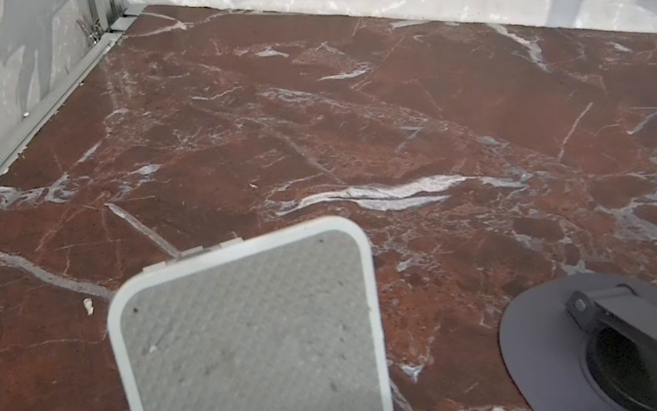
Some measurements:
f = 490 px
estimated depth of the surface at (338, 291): 12.5 cm
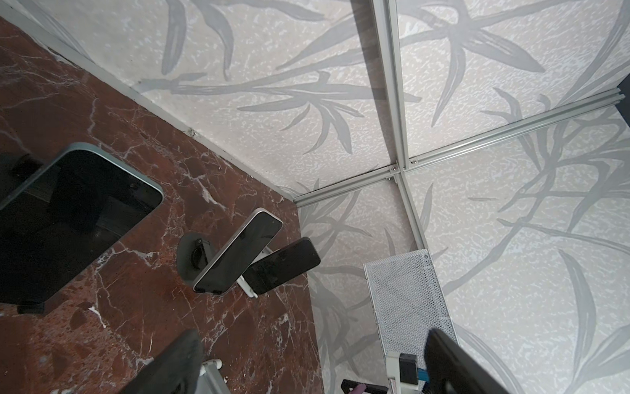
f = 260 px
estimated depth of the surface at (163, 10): 33.0 cm
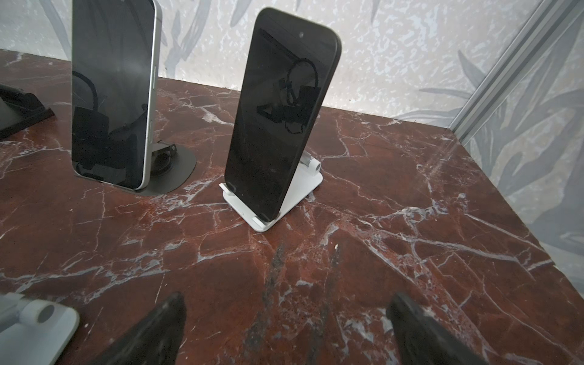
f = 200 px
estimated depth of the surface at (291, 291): 17.2 cm
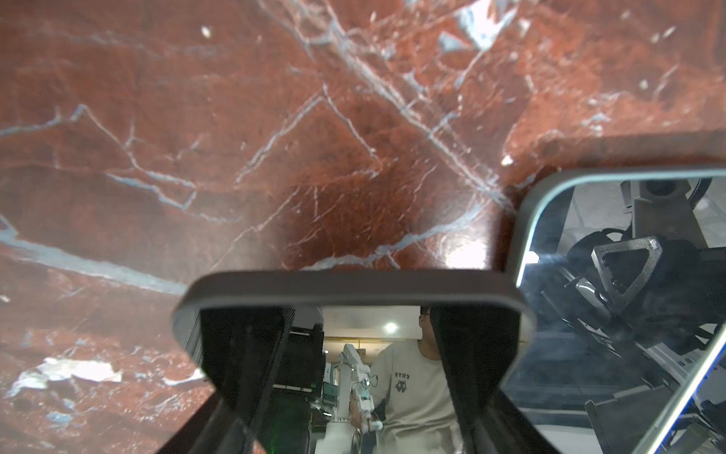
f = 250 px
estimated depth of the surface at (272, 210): 7.8 cm
